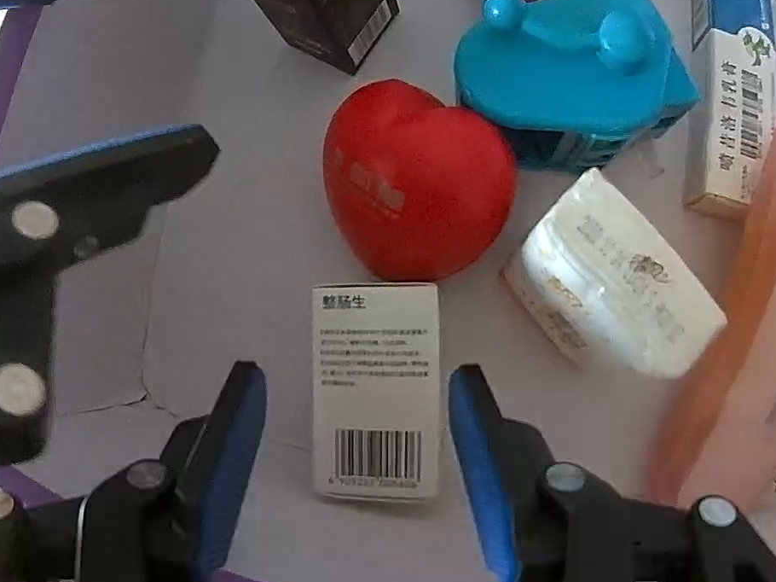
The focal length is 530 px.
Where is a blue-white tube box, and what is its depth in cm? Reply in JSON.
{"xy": [733, 80], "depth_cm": 15.7}
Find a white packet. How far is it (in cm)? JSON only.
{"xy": [616, 276], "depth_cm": 11.3}
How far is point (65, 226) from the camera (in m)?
0.076
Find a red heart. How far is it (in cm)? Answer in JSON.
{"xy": [414, 184], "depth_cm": 15.6}
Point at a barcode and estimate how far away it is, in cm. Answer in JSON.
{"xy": [378, 456], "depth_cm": 15.2}
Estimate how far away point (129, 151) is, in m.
0.090
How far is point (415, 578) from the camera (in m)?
0.105
